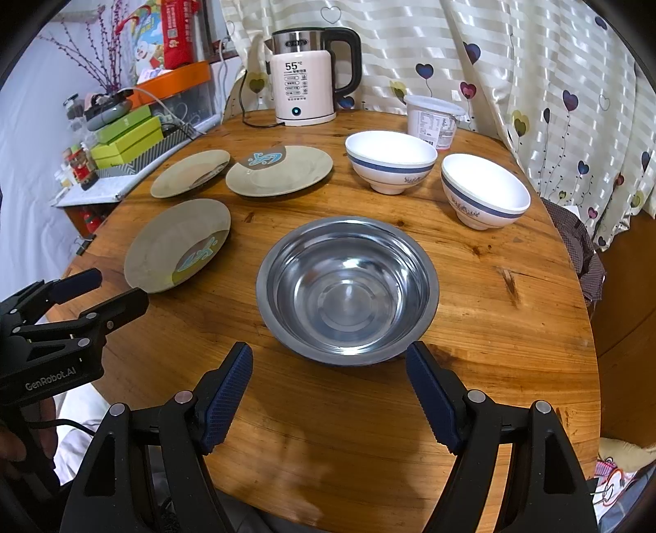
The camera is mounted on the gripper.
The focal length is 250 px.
need distance the surface at (424, 305) to the white tub @ (434, 121)
Roughly is fine. Reply in plain English.
Answer:
Around 36 centimeters.
If you measured from the camera, would the surface at (424, 305) or the surface at (533, 309) be closer? Reply in plain English.
Answer:
Looks like the surface at (424, 305).
Which is the more faraway one, the steel bowl @ (349, 291) or the white tub @ (434, 121)? Reply in plain English.
Answer:
The white tub, it's more distant.
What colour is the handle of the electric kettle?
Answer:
The kettle's handle is black.
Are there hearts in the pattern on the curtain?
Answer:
Yes, the curtain has hearts on it.
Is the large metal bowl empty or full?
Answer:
It's empty.
